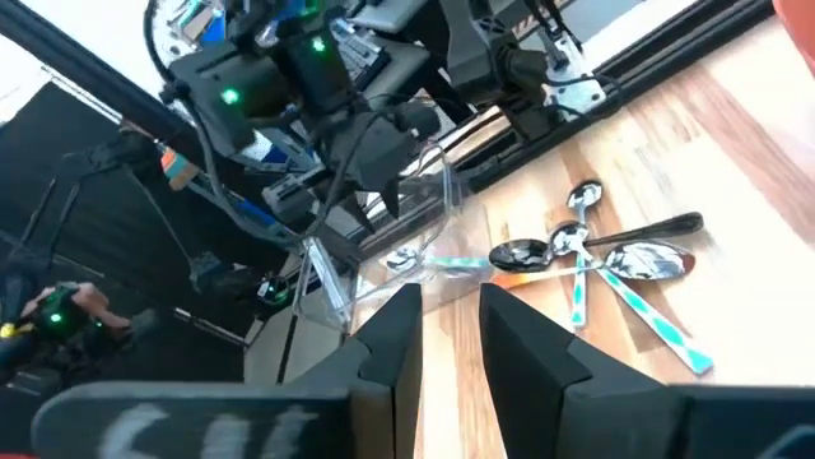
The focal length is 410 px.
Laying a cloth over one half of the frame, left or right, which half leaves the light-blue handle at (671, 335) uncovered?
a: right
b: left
b
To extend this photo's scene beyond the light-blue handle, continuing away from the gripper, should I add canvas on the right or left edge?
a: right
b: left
a
